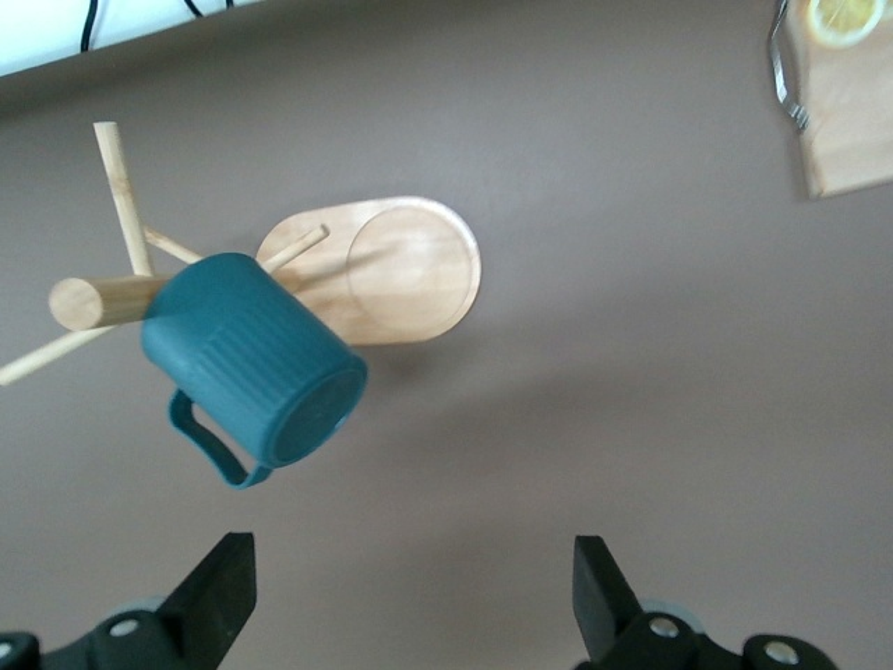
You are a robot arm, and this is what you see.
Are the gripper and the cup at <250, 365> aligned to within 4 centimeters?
no

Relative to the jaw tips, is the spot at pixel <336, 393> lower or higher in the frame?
higher

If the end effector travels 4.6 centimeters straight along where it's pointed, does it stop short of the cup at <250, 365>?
yes

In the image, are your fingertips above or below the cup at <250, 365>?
below

